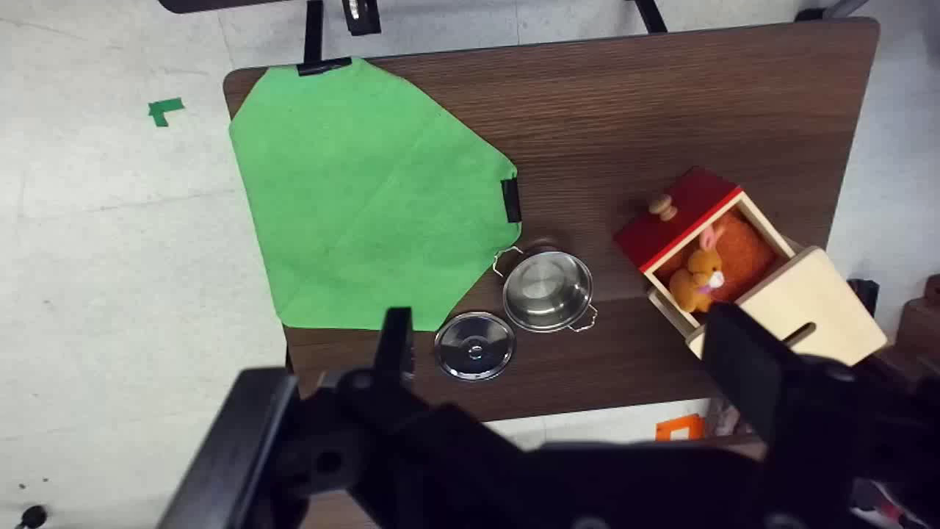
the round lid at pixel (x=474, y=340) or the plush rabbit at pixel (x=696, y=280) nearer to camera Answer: The plush rabbit.
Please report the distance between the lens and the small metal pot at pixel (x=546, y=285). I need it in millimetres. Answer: Approximately 589 millimetres.
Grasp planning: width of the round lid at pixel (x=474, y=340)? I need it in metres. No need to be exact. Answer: Approximately 0.09 metres.
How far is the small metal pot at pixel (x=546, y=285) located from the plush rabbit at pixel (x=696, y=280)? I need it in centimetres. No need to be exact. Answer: Approximately 16 centimetres.
